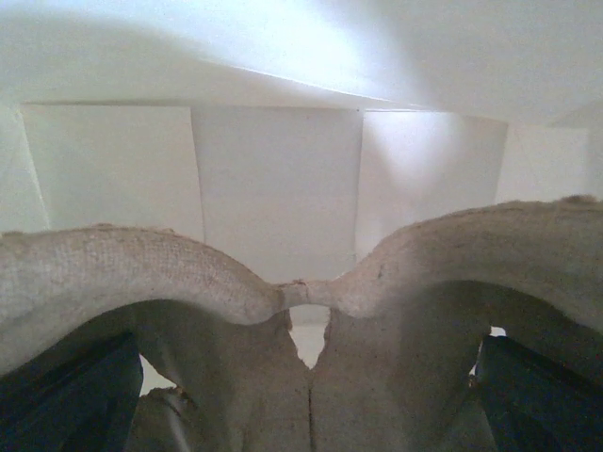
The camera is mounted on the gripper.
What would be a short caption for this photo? Close-up inside a pale container
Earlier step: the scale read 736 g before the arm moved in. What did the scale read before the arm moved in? The scale read 736 g.
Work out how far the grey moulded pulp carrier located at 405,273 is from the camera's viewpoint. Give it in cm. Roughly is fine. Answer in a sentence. The camera sees the grey moulded pulp carrier located at 405,273 at a depth of 7 centimeters.
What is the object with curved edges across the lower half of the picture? It looks like a grey-brown moulded pulp carrier.
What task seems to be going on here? Possibly packing or unpacking a drink carrier
